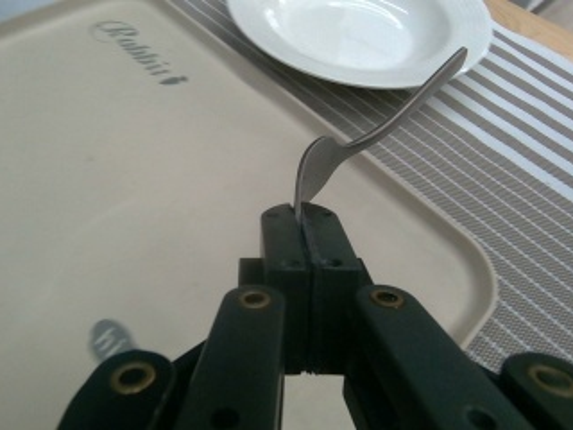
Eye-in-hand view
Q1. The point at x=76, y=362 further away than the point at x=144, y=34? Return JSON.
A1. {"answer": false}

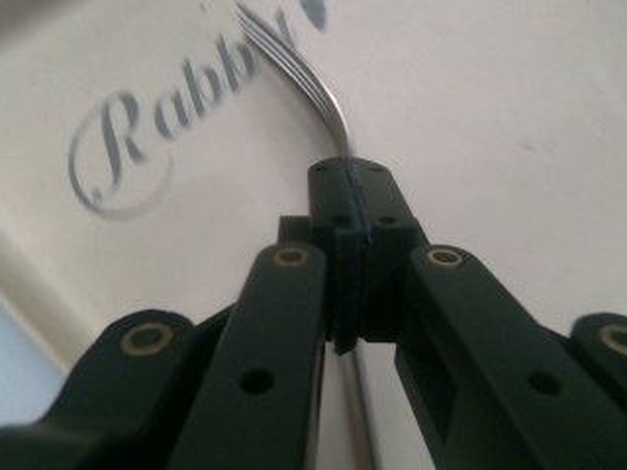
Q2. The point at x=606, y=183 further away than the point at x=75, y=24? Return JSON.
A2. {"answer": true}

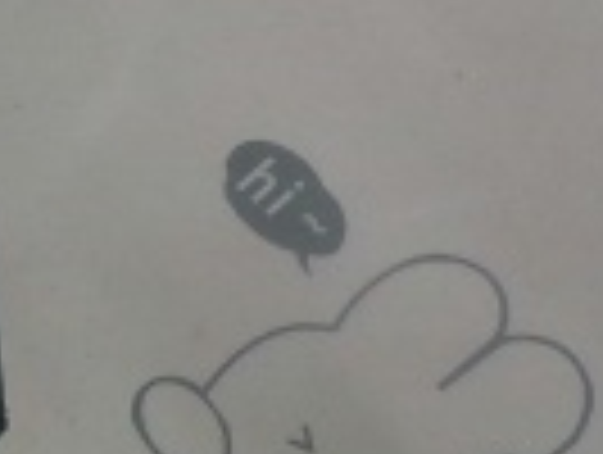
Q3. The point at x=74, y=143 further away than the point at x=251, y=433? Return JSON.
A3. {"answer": true}

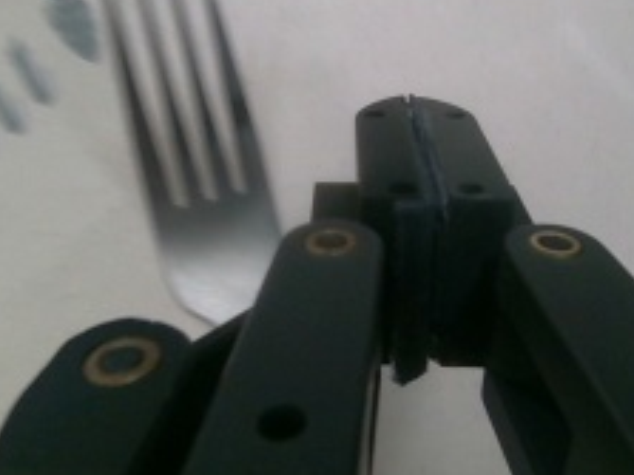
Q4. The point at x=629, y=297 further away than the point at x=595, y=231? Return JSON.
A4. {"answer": false}

